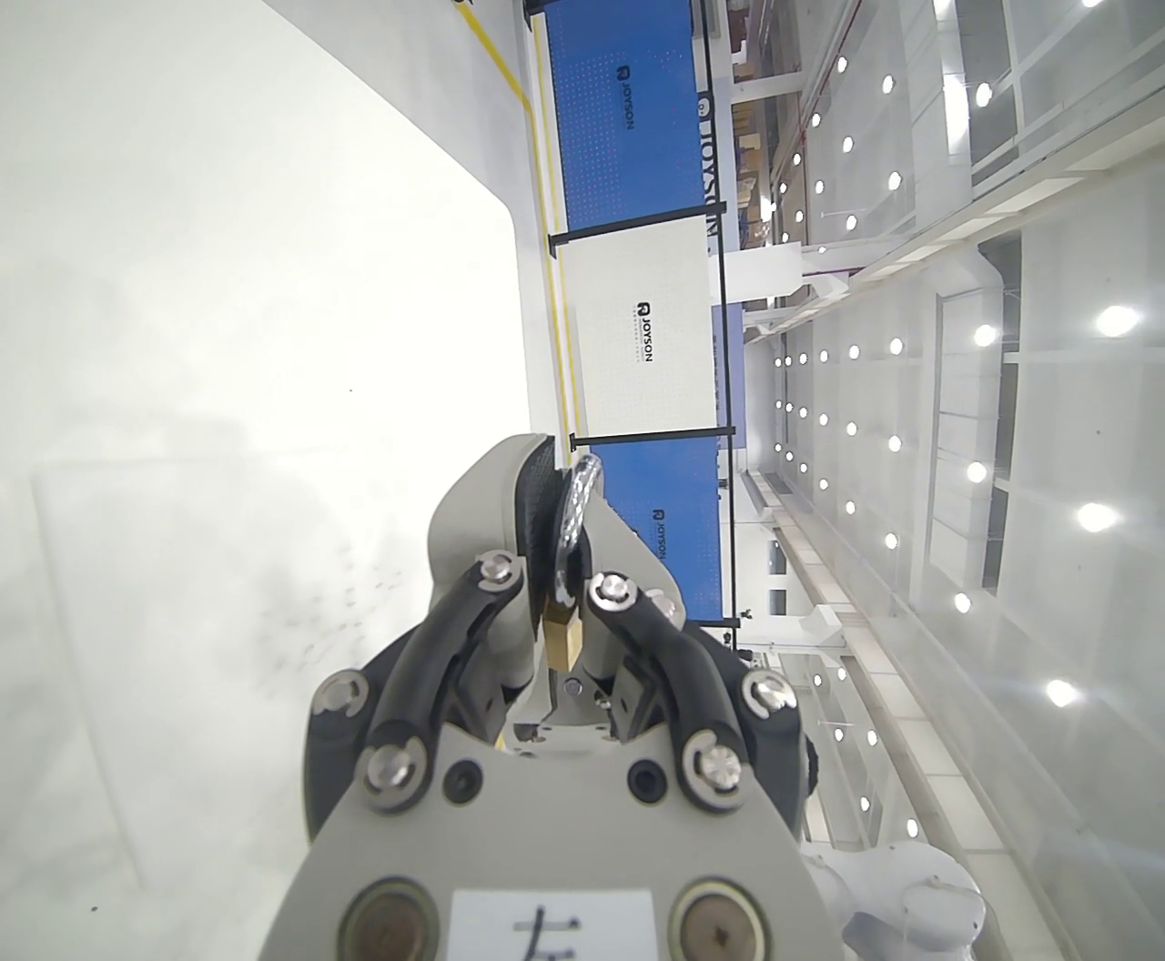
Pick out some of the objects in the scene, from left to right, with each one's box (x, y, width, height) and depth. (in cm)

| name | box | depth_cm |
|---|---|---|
| blue partition panel | [546, 0, 158, 229] | 246.0 |
| white partition panel | [558, 217, 158, 219] | 284.0 |
| blue partition panel | [592, 437, 132, 183] | 307.5 |

